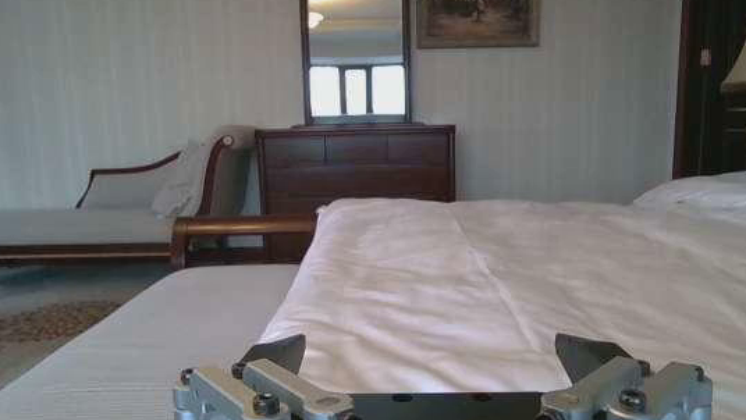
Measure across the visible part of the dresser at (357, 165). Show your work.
Actual span ≈ 113.3 cm
Edge pixels: (258, 172), (454, 160)
Span in the image = sqrt((454 - 258)^2 + (172 - 160)^2) = 196 px
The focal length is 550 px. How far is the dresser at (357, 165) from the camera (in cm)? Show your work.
Depth = focal length * actual span / span in the image = 550 * 113.3 / 196 = 317.9 cm
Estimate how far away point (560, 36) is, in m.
3.595
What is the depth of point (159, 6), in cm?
345.4
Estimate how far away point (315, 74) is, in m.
3.527
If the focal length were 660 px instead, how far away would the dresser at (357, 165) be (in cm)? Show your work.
Depth = focal length * actual span / span in the image = 660 * 113.3 / 196 = 381.5 cm
